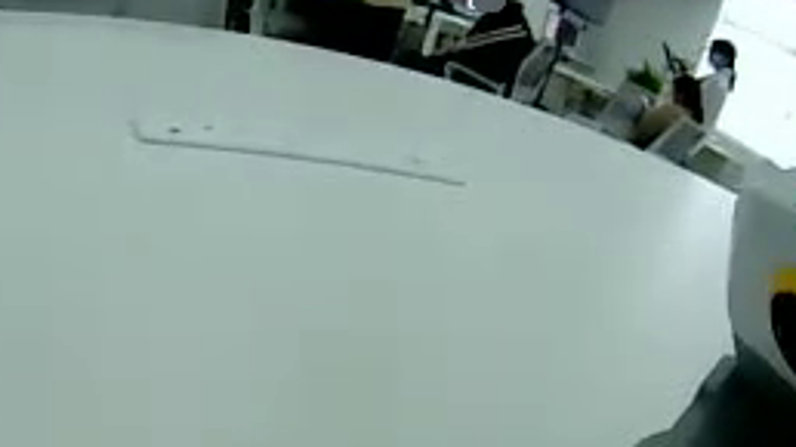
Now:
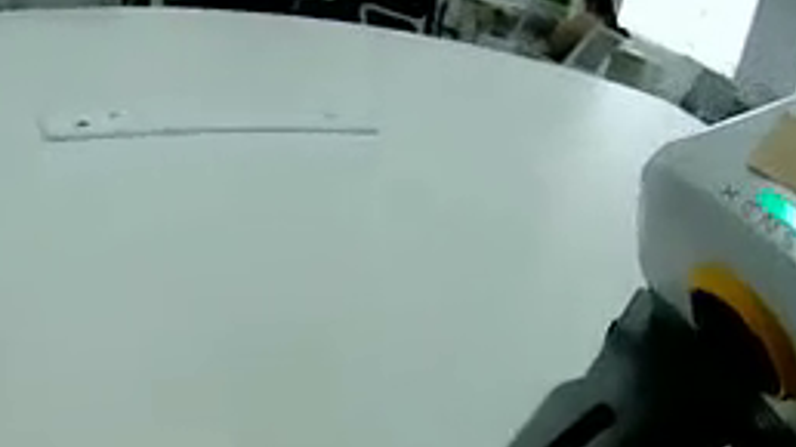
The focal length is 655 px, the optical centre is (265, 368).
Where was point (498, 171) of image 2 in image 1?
[576, 239]
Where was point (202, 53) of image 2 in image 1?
[297, 86]
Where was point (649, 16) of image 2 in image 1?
[734, 113]
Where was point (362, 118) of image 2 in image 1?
[448, 170]
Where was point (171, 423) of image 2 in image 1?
[225, 429]
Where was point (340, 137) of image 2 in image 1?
[425, 184]
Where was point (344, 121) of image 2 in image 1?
[430, 170]
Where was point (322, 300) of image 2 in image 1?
[392, 335]
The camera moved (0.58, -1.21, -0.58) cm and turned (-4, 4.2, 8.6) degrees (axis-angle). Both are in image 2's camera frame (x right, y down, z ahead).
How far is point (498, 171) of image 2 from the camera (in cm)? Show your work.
In image 1: (576, 239)
Lens distortion: too large to triangulate
Depth: about 54.0 cm
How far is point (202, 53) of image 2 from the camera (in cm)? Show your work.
In image 1: (297, 86)
Lens distortion: too large to triangulate
Depth: about 69.3 cm
